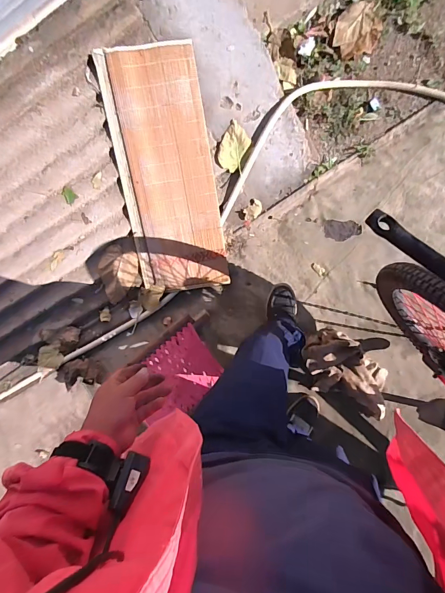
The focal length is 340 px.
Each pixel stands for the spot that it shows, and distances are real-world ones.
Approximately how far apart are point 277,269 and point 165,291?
422mm

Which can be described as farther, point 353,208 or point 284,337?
point 353,208

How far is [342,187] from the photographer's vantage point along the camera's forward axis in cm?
119.9

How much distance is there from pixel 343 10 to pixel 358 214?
709 millimetres

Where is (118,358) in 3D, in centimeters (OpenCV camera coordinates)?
(-40.9, 24.5, 133.8)

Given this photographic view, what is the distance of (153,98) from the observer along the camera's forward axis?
3.543 ft

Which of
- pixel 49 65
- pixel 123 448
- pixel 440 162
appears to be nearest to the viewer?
pixel 123 448

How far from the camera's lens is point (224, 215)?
1.211m

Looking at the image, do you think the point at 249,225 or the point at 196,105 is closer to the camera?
the point at 196,105

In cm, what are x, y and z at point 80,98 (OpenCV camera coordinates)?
(-44.7, -62.4, 106.6)

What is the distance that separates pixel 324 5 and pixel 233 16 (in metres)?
0.389

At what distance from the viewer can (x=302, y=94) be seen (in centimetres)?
121.6

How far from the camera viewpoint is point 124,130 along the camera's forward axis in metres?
1.102

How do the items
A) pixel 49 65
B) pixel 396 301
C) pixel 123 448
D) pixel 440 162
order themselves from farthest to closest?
pixel 440 162 → pixel 49 65 → pixel 396 301 → pixel 123 448

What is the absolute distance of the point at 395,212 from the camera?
1178mm

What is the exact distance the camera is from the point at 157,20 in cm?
102.6

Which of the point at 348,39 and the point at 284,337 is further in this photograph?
the point at 348,39

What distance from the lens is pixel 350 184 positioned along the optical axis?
1197 millimetres

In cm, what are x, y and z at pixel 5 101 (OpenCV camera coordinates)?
(-66.9, -60.5, 105.0)

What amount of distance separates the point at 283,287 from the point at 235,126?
0.562 metres

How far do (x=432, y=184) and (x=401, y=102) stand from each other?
311mm

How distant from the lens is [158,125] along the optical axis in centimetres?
110.9

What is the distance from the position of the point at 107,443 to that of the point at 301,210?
3.348 feet
